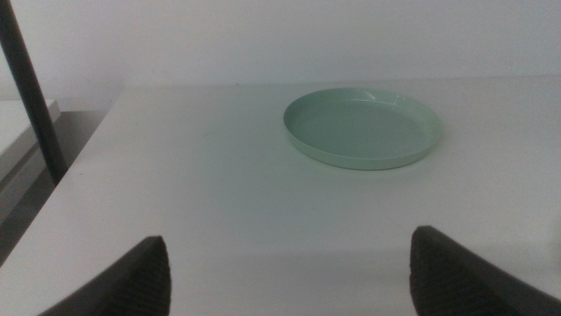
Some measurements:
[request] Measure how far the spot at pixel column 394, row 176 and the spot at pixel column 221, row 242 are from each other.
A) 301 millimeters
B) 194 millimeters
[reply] B
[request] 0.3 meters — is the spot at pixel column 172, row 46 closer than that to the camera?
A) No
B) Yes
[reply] A
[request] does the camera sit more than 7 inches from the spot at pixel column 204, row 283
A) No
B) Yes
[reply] B
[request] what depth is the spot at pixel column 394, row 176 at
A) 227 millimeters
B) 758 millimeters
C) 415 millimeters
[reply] C
